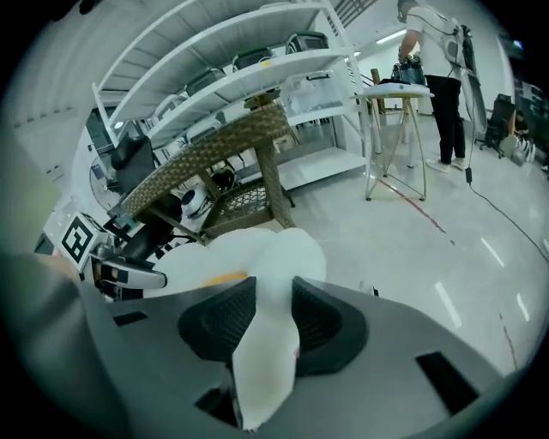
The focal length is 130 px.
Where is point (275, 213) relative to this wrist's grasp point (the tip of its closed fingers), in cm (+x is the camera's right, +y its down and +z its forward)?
(0.7, -6.6, 38.0)

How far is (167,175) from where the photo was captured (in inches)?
10.60

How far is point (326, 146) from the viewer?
4.574 feet

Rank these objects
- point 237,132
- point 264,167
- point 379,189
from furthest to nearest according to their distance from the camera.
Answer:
point 379,189
point 264,167
point 237,132

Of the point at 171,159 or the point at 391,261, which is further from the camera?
the point at 391,261

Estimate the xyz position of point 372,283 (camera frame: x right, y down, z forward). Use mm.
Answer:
(429, 292, 460)

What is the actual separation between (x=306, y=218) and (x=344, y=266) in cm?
43.6

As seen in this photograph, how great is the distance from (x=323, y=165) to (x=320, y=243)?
75.0cm

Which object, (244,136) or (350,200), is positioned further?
(350,200)

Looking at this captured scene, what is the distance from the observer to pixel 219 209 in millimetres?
744

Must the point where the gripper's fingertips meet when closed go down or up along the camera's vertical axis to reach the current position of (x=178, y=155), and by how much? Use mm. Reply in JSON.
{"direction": "up", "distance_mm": 198}

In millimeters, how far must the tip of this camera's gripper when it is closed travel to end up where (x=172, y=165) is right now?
340

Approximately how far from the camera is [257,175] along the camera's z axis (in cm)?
143.7

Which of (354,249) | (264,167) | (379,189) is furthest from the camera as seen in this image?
(379,189)

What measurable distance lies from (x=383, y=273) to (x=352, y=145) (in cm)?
136.6

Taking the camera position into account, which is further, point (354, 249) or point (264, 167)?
point (354, 249)

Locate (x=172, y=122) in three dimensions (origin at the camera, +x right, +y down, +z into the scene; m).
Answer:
(-0.779, -0.723, 0.699)

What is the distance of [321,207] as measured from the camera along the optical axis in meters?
0.952

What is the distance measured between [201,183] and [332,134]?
158.5cm

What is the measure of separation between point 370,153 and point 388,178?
0.963ft

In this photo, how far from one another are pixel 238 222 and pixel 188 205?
0.881 metres

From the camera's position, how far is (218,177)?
1.181 meters

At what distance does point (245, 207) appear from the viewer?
0.668 m

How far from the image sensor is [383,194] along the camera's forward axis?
804 millimetres

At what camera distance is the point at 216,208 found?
2.420 ft

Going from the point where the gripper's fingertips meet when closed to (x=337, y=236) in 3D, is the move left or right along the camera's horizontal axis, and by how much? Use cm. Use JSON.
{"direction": "right", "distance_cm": 37.1}

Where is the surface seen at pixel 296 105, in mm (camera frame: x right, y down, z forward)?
(174, -949, 890)
